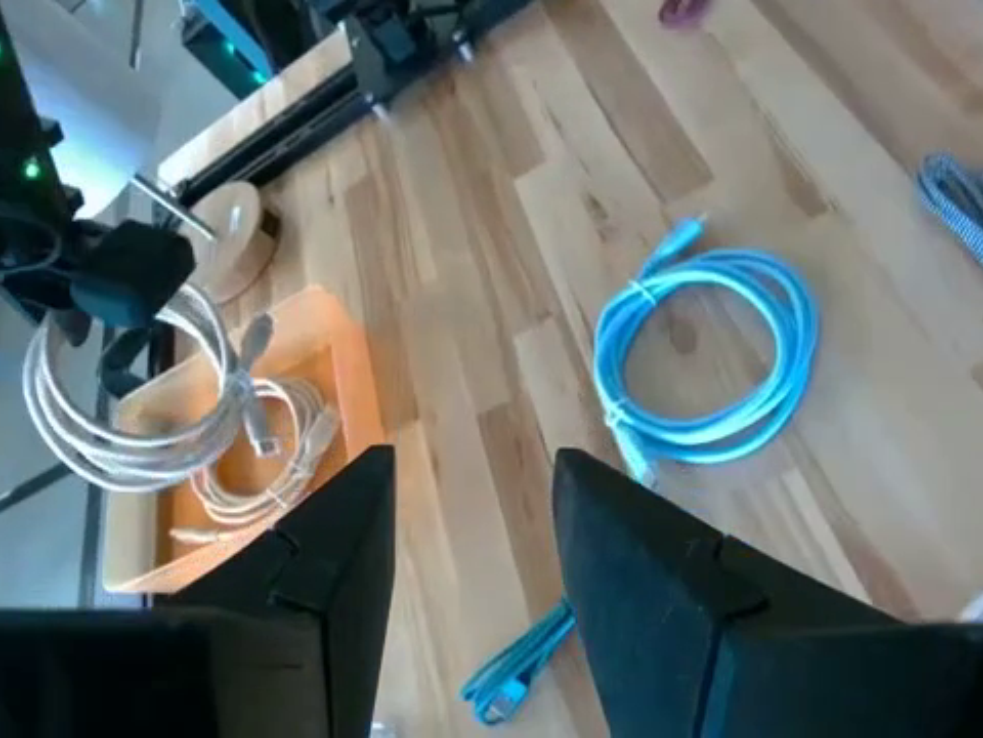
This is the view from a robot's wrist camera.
how far ahead along the gripper direction is the bin at (x=343, y=370)
I need it in cm.
38.6 cm
Say whether the bin at (x=343, y=370) is left of the gripper. Return a boolean.
true
